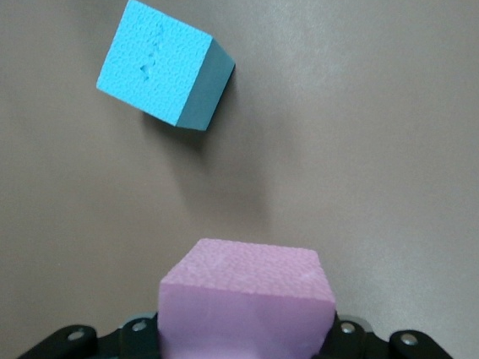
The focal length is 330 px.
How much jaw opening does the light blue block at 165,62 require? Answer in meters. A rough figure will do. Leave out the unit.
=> 0.08
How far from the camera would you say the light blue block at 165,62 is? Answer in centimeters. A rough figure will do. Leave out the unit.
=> 20
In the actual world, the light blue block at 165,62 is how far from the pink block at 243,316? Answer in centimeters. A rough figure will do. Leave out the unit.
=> 16
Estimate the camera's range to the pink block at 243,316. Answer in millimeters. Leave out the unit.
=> 107
